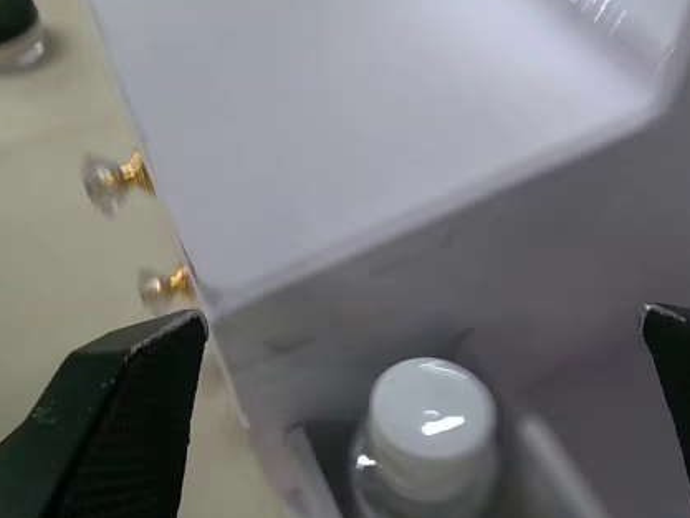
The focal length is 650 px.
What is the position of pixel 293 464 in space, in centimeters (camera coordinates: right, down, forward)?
(-1.3, 5.3, 17.0)

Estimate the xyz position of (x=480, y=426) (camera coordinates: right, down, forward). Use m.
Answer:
(0.026, 0.032, 0.123)

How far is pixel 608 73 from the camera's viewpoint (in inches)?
6.89

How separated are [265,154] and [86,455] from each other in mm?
108

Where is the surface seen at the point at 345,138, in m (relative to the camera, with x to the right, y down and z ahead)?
(0.000, -0.030, 0.163)

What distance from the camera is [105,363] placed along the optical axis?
0.07 metres

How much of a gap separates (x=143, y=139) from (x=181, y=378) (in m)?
0.10

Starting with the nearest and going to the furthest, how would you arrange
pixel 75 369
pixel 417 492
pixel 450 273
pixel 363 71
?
pixel 75 369 → pixel 417 492 → pixel 450 273 → pixel 363 71

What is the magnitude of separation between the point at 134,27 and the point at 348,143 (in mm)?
83

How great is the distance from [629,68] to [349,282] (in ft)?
0.33

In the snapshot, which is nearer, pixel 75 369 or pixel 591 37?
pixel 75 369

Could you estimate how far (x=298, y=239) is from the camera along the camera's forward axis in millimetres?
142

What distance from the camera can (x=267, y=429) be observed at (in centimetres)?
17.2

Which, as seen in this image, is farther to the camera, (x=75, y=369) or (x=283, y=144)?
(x=283, y=144)

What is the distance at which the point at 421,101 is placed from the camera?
17.1cm

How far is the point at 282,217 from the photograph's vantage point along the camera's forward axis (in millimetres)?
146

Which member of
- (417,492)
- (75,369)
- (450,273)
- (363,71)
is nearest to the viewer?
(75,369)

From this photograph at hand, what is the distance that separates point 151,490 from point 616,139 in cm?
11.7

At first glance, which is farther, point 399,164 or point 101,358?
point 399,164

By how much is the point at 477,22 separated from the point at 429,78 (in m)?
0.03

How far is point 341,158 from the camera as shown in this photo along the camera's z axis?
0.16m

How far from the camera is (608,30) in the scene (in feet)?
0.59

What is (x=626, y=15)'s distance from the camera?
18.0 cm
